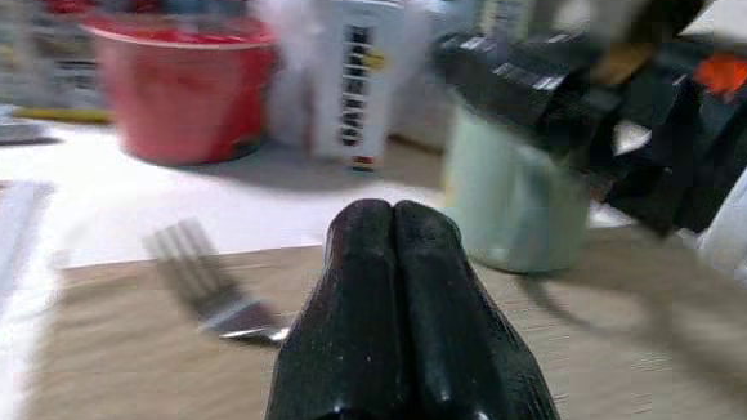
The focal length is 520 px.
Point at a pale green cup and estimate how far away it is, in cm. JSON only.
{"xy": [510, 201], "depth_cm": 23.8}
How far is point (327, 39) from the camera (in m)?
0.320
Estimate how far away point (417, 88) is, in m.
0.384
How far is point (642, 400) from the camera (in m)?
0.196
